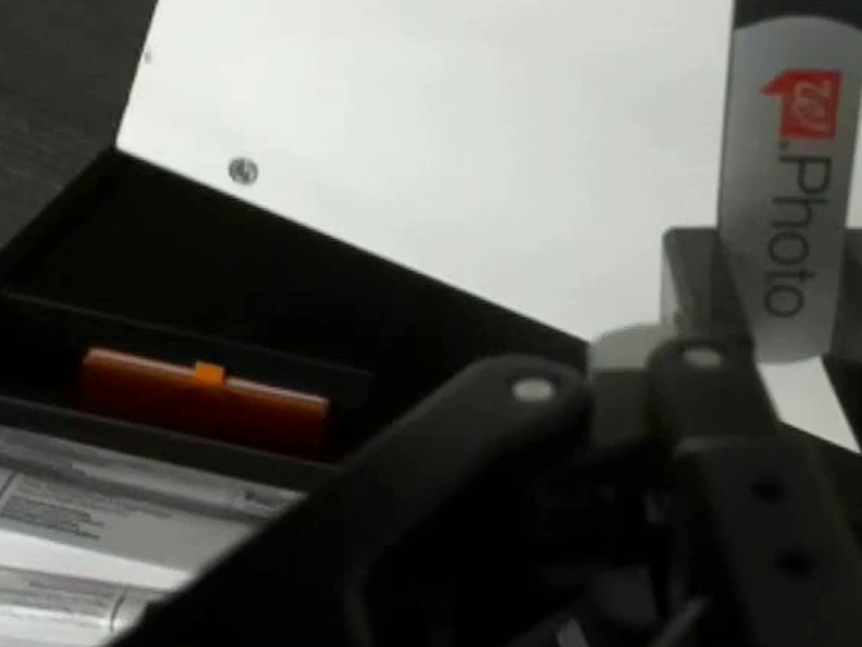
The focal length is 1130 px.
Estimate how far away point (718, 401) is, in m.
0.114
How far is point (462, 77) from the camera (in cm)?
27.3
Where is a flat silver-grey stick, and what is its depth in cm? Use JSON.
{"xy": [790, 185], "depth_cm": 15.9}
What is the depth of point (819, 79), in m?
0.155
